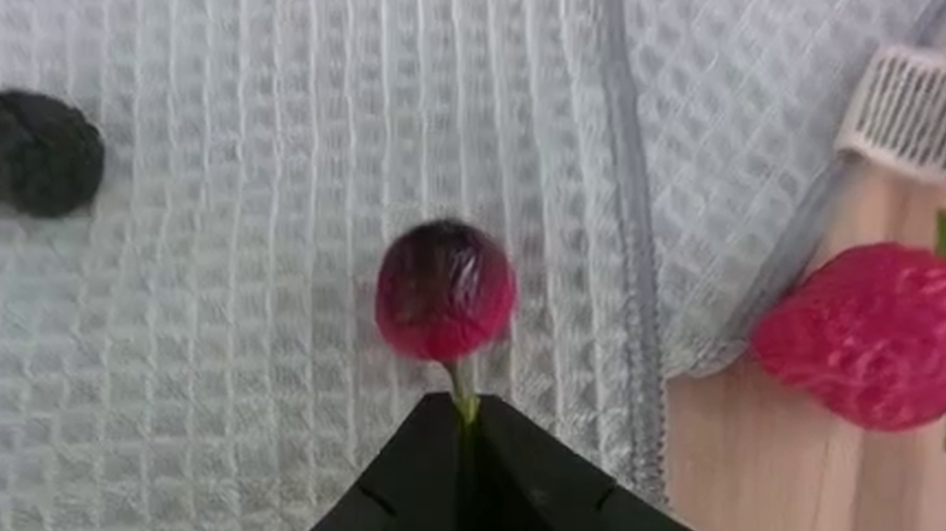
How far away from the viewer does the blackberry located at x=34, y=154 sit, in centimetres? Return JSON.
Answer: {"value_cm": 12.5}
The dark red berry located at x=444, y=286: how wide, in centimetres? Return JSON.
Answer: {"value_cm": 2.2}
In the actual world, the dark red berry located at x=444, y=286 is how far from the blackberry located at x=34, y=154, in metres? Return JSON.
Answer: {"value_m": 0.077}
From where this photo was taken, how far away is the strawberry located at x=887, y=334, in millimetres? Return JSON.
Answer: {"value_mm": 109}
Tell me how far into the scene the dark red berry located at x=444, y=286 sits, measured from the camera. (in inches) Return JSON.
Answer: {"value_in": 4.3}
